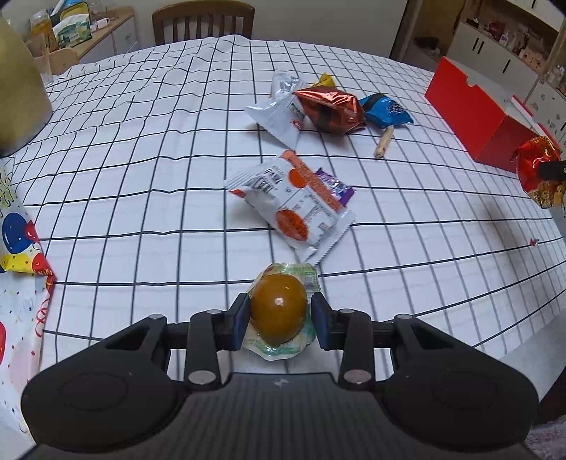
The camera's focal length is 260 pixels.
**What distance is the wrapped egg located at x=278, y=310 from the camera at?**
12.7 centimetres or so.

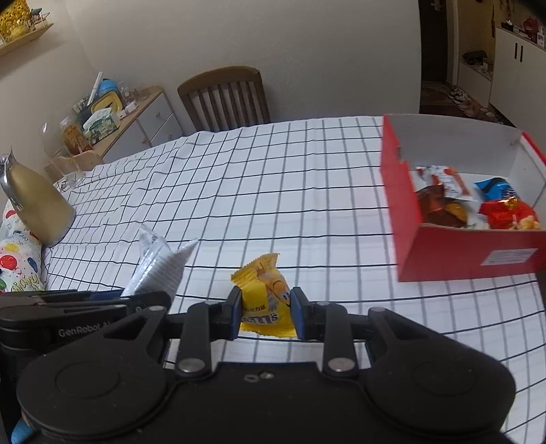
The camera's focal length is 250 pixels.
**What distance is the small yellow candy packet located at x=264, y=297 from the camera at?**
13.1 centimetres or so.

